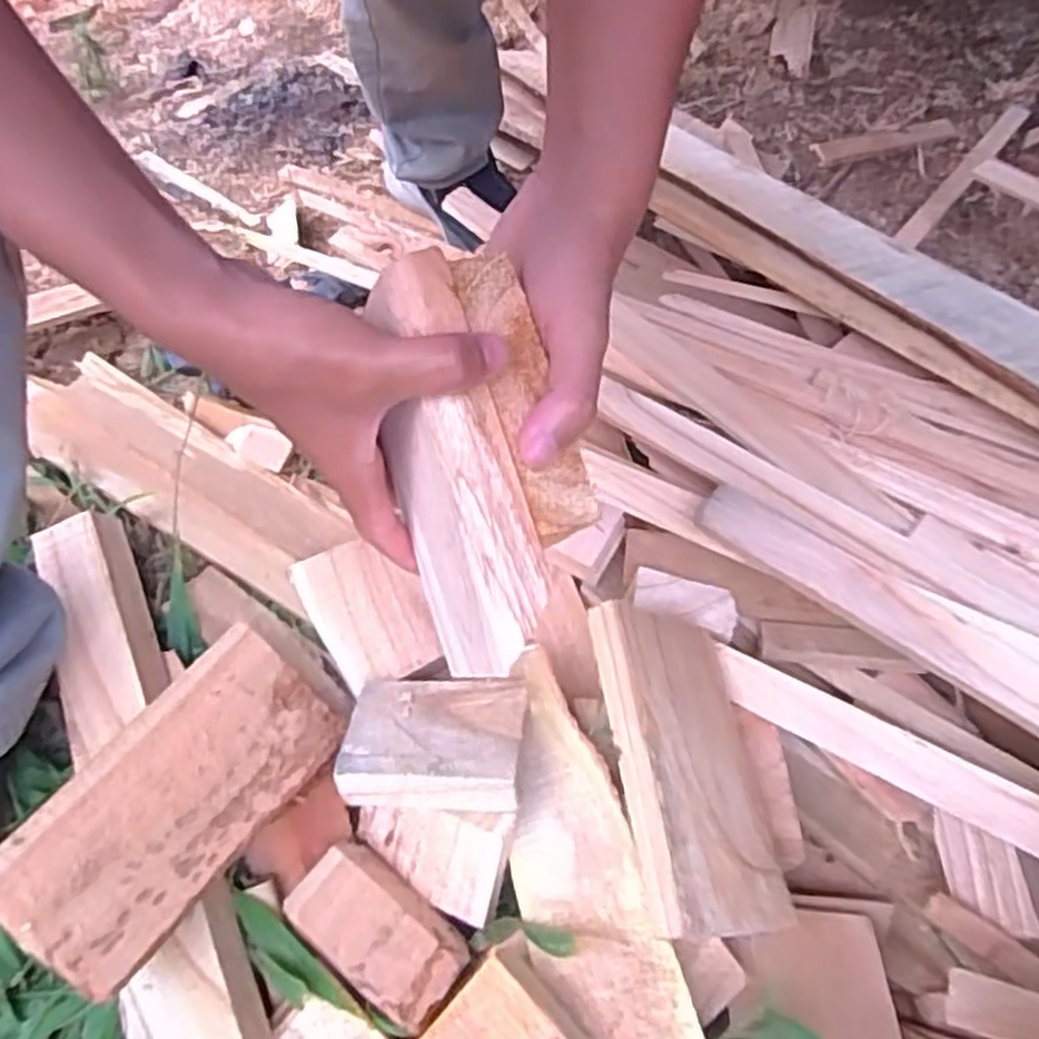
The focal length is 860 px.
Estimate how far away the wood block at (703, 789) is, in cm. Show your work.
Edges: (639, 608), (727, 938)
Real size ≈ 23.7 cm
Size in the image = √((727 − 639)² + (938 − 608)²) = 342 px
Depth = focal length × real size / size in the image = 860 × 23.7 / 342 = 59.6 cm
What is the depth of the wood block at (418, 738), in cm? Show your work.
Edges: (338, 751), (520, 750)
Real size ≈ 13.0 cm
Size in the image = √((520 − 338)² + (751 − 750)²) = 182 px
Depth = focal length × real size / size in the image = 860 × 13.0 / 182 = 61.4 cm
